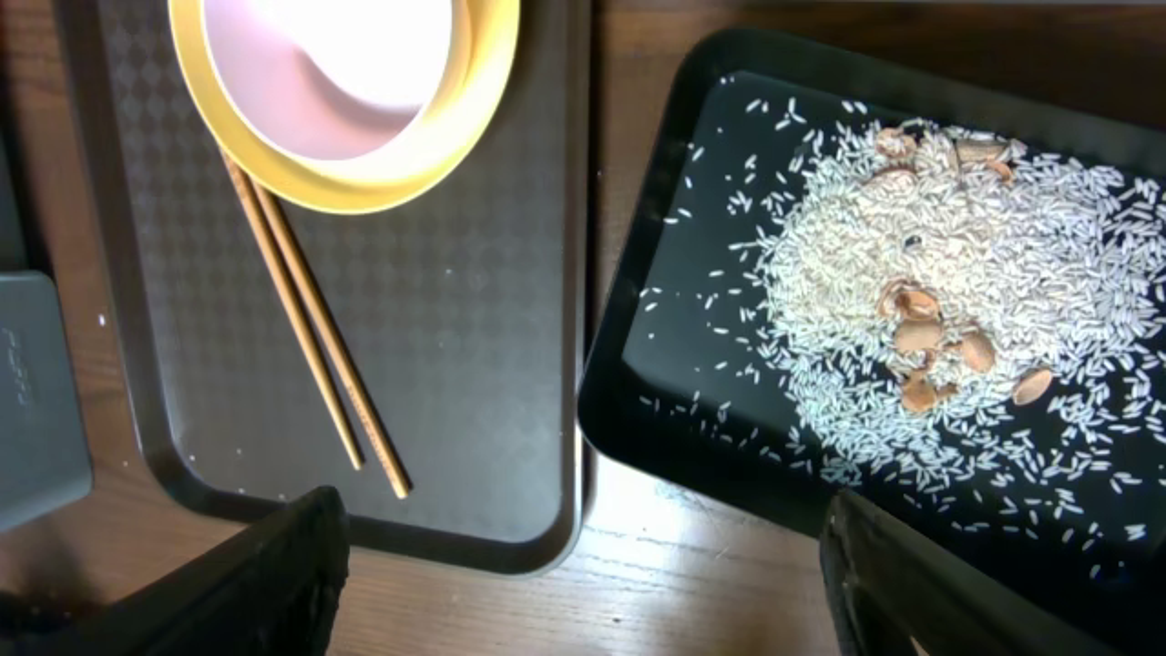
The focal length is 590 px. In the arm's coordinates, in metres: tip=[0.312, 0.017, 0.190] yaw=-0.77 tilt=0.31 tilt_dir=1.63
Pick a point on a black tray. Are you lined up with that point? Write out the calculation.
Black tray: at (653, 347)
Spot straight below the gripper: (677, 310)
Gap right in the image ≈ -0.011 m
Gap up in the image ≈ -0.019 m
Image right, in the arm's axes = (cos(yaw), sin(yaw)) = (cos(-0.77), sin(-0.77)) = (0.718, -0.696)
Image up, in the arm's axes = (-sin(yaw), cos(yaw)) = (0.696, 0.718)
Move = gap right * image right + gap up * image up = -0.011 * (0.718, -0.696) + (-0.019) * (0.696, 0.718) = (-0.021, -0.006) m
New position = tip + move = (0.312, 0.017) + (-0.021, -0.006) = (0.291, 0.011) m
Length of the move = sqrt((-0.021)^2 + (-0.006)^2) = 0.022 m
Lined up (within 0.02 m)? 0.022 >= 0.02, so no
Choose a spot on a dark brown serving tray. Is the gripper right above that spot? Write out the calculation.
Dark brown serving tray: at (447, 272)
Spot straight below the gripper: (677, 310)
Gap right in the image ≈ -0.120 m
Gap up in the image ≈ 0.015 m
Image right, in the arm's axes = (cos(yaw), sin(yaw)) = (cos(-0.77), sin(-0.77)) = (0.718, -0.696)
Image up, in the arm's axes = (-sin(yaw), cos(yaw)) = (0.696, 0.718)
Move = gap right * image right + gap up * image up = -0.120 * (0.718, -0.696) + 0.015 * (0.696, 0.718) = (-0.076, 0.094) m
New position = tip + move = (0.312, 0.017) + (-0.076, 0.094) = (0.236, 0.111) m
Length of the move = sqrt((-0.076)^2 + 0.094^2) = 0.121 m
Lined up (within 0.02 m)? 0.121 >= 0.02, so no
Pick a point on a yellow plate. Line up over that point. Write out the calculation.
Yellow plate: at (337, 197)
Spot straight below the gripper: (677, 310)
Gap right in the image ≈ -0.172 m
Gap up in the image ≈ 0.053 m
Image right, in the arm's axes = (cos(yaw), sin(yaw)) = (cos(-0.77), sin(-0.77)) = (0.718, -0.696)
Image up, in the arm's axes = (-sin(yaw), cos(yaw)) = (0.696, 0.718)
Move = gap right * image right + gap up * image up = -0.172 * (0.718, -0.696) + 0.053 * (0.696, 0.718) = (-0.087, 0.158) m
New position = tip + move = (0.312, 0.017) + (-0.087, 0.158) = (0.225, 0.175) m
Length of the move = sqrt((-0.087)^2 + 0.158^2) = 0.180 m
Lined up before the move (within 0.02 m)? 0.180 >= 0.02, so no
